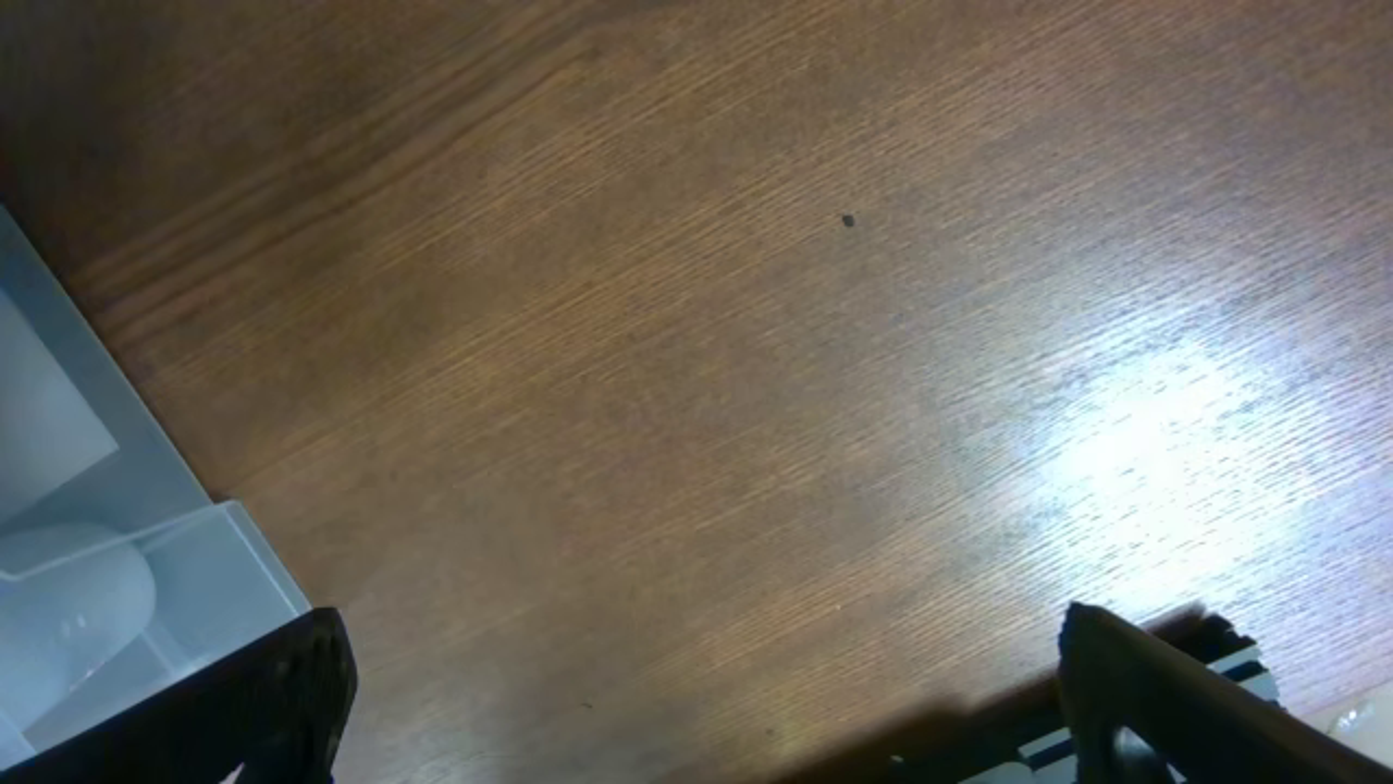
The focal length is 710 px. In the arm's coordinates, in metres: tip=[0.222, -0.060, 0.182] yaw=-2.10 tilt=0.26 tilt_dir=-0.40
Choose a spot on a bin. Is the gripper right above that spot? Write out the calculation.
Bin: pixel (109, 547)
Where the gripper would land: (708, 394)
Gap right in the image ≈ -0.254 m
Gap up in the image ≈ -0.070 m
Image right, in the arm's axes = (cos(yaw), sin(yaw)) = (cos(-2.10), sin(-2.10)) = (-0.505, -0.863)
Image up, in the arm's axes = (-sin(yaw), cos(yaw)) = (0.863, -0.505)
Move = gap right × image right + gap up × image up = -0.254 × (-0.505, -0.863) + (-0.070) × (0.863, -0.505) = (0.068, 0.255) m
Goal = tip + move = (0.222, -0.060) + (0.068, 0.255) = (0.290, 0.195) m
Length of the move = √(0.068² + 0.255²) = 0.264 m
Lined up (within 0.02 m)? 0.264 ≥ 0.02, so no
